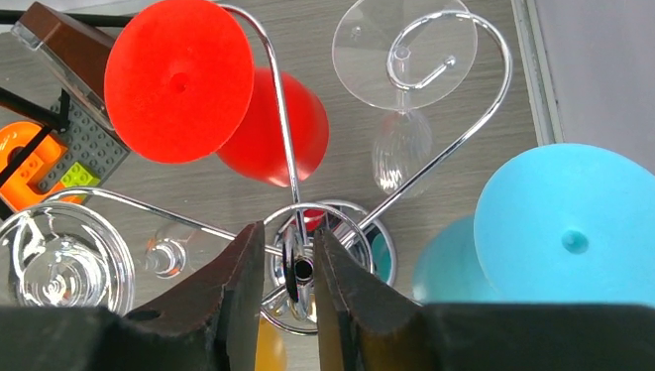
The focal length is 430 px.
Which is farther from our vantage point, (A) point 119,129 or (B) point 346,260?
(A) point 119,129

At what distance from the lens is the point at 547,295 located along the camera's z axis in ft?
0.543

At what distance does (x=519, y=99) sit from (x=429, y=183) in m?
0.149

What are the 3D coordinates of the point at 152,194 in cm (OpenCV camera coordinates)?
(-22.3, 1.2, 52.7)

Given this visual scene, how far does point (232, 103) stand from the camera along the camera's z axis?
0.184m

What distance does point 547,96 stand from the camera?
53.7cm

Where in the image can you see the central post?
(303, 270)

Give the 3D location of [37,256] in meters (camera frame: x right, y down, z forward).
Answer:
(-0.125, 0.031, 0.174)

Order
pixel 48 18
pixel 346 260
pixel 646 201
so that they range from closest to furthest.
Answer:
pixel 346 260 → pixel 646 201 → pixel 48 18

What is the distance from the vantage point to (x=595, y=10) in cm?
46.8

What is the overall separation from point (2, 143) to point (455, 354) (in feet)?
2.134

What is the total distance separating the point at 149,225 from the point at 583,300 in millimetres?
478

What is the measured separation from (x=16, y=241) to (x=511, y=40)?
0.556m

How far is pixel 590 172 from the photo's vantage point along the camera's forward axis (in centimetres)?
17.3

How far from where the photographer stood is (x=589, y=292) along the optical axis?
16.4 centimetres

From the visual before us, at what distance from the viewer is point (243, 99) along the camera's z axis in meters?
0.183

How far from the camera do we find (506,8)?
0.551 meters

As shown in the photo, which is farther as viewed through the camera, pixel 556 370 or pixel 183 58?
pixel 183 58
